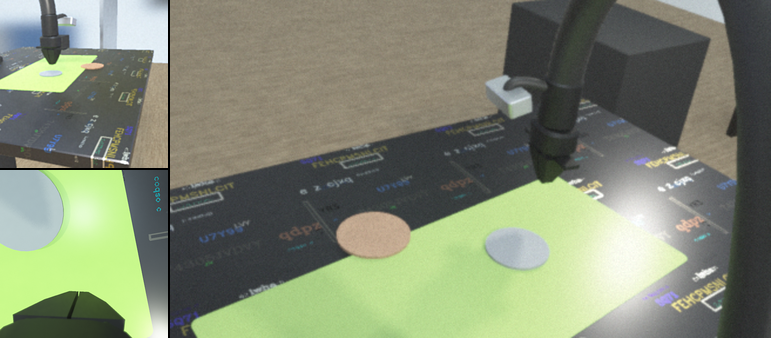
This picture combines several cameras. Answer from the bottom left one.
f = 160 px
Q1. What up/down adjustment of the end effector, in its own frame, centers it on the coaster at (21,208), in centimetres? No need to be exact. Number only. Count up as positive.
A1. +7

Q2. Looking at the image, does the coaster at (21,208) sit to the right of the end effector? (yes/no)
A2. No

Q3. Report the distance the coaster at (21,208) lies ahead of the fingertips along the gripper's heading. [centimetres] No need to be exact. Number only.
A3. 5

